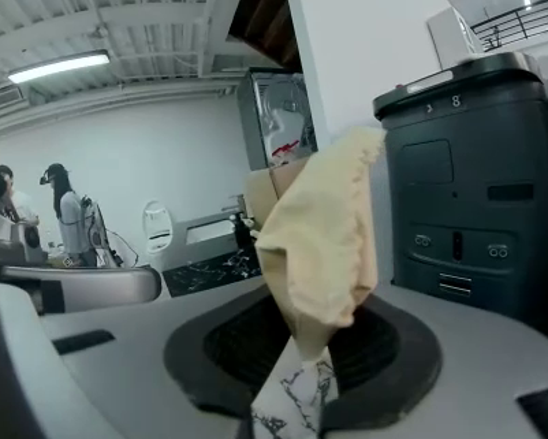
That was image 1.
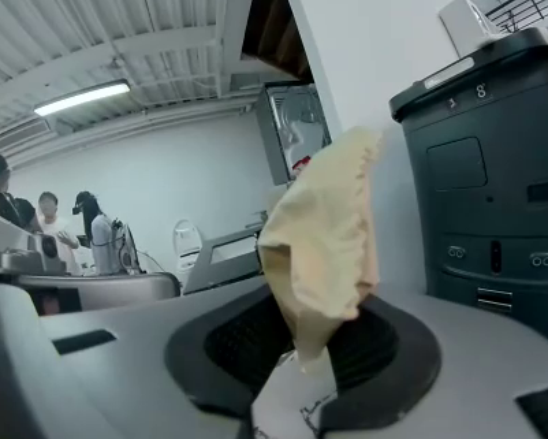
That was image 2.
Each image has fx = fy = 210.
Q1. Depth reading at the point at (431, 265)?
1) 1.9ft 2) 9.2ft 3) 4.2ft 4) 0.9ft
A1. 1

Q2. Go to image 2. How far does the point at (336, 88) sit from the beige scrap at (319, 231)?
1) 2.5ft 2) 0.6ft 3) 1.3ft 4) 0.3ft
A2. 1

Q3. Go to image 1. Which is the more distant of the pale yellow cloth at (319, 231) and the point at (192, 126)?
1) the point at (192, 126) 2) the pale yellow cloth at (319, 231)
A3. 1

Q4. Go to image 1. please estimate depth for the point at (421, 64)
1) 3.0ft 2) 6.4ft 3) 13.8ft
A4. 1

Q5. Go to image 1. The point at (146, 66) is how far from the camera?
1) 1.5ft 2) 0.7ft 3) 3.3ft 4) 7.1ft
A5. 4

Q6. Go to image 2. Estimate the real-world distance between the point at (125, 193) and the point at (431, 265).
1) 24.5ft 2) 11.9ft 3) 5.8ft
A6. 2

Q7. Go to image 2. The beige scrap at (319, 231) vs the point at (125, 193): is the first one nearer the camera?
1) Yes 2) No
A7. 1

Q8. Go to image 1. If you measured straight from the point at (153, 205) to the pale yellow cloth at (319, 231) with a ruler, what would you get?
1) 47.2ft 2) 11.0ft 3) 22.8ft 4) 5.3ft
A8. 2

